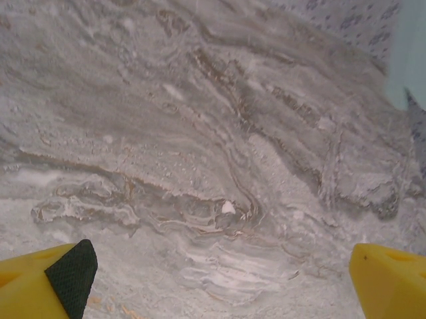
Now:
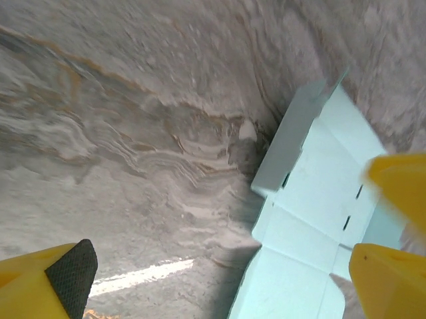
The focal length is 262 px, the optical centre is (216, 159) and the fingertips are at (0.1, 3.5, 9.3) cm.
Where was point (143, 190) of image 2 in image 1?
[163, 242]
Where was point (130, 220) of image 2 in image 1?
[155, 259]
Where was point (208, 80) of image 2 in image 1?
[200, 180]
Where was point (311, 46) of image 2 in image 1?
[273, 150]
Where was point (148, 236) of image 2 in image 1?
[165, 270]
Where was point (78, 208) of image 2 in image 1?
[129, 250]
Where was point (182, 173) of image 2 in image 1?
[185, 234]
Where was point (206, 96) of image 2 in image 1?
[199, 189]
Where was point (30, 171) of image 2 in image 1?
[110, 230]
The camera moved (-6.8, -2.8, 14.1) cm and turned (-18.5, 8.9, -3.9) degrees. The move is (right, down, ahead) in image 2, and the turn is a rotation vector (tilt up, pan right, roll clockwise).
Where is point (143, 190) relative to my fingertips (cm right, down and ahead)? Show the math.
In image 1: (163, 242)
Lens distortion: small
Corrected for the turn = (163, 242) rotated by (18.5, -8.9, 3.9) degrees = (119, 151)
Shift in y = 151 - 190 = -39 px
Pixels from centre = 151 - 159 = -8 px
Depth = (focal length · move down - pixels from centre · move ahead) / shift = (262 · (-2.8) - (-8) · 14.1) / (-39) = (-733.6 - (-112.8)) / (-39) = -620.8 / (-39) = 15.9 cm
Right of the camera = (x - centre x) · depth / focal length = (143 - 216) · 15.9 / 262 = -4.4 cm
Down from the camera = (y - centre y) · depth / focal length = (190 - 159) · 15.9 / 262 = 1.9 cm
From the fingertips = (right, down, depth) - fingertips = (-4.4, 1.9, 15.9) - (0.1, 3.5, 9.3) = (-4.5, -1.6, 6.6) cm
Between the fingers? no
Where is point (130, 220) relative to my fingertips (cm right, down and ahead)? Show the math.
In image 1: (155, 259)
Lens distortion: small
Corrected for the turn = (155, 259) rotated by (18.5, -8.9, 3.9) degrees = (112, 167)
Shift in y = 167 - 220 = -53 px
Pixels from centre = 167 - 159 = 8 px
Depth = (focal length · move down - pixels from centre · move ahead) / shift = (262 · (-2.8) - 8 · 14.1) / (-53) = (-733.6 - 112.8) / (-53) = -846.4 / (-53) = 16.0 cm
Right of the camera = (x - centre x) · depth / focal length = (130 - 216) · 16.0 / 262 = -5.3 cm
Down from the camera = (y - centre y) · depth / focal length = (220 - 159) · 16.0 / 262 = 3.7 cm
From the fingertips = (right, down, depth) - fingertips = (-5.3, 3.7, 16.0) - (0.1, 3.5, 9.3) = (-5.4, 0.2, 6.7) cm
Between the fingers? no
